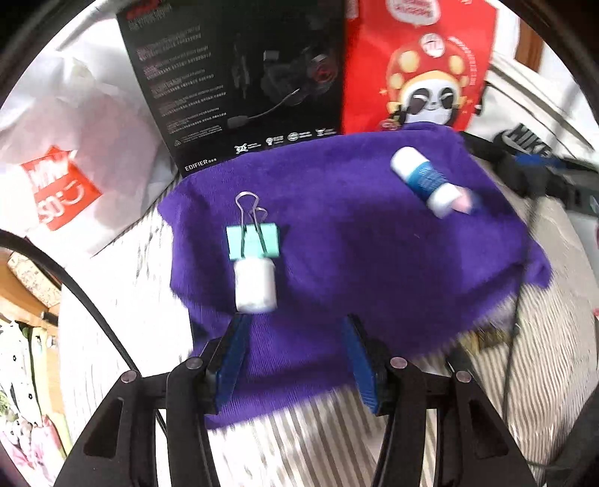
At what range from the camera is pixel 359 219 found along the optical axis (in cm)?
20.3

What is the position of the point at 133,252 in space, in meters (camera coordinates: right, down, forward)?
(-0.183, -0.009, 0.212)

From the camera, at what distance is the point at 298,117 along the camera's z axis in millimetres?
226

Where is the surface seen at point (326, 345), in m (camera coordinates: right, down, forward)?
(0.022, 0.061, 0.155)

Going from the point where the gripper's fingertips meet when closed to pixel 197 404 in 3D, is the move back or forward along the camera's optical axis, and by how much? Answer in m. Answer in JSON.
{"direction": "back", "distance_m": 0.075}

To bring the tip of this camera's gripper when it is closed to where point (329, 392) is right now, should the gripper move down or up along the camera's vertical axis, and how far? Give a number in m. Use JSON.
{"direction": "down", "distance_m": 0.060}

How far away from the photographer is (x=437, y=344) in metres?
0.146

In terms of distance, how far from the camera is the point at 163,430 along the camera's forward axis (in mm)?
128

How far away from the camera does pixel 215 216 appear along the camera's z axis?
0.203 m

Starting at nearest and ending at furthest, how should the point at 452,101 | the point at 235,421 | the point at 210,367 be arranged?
1. the point at 210,367
2. the point at 235,421
3. the point at 452,101

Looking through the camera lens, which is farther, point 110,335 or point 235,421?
point 110,335

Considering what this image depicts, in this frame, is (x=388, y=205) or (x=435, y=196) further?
(x=388, y=205)

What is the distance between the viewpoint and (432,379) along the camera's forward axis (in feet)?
0.221

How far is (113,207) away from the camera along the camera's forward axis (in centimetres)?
17.8

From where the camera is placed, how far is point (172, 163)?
236mm

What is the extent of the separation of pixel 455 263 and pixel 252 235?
186 millimetres

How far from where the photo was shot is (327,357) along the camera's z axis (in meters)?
0.151

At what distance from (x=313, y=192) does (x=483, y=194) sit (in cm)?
20.8

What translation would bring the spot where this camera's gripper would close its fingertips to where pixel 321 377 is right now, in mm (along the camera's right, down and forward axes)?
(18, 44, 10)

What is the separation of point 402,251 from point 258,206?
140 millimetres

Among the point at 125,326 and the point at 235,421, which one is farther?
the point at 125,326

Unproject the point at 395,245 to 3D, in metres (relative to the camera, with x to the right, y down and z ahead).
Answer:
(0.088, -0.012, 0.189)

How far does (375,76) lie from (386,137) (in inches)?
2.91

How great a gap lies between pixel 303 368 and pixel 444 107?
0.353 metres

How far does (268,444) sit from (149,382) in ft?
0.372

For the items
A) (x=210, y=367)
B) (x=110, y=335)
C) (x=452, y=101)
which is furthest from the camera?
(x=452, y=101)

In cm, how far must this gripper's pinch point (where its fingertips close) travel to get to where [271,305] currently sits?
3.3
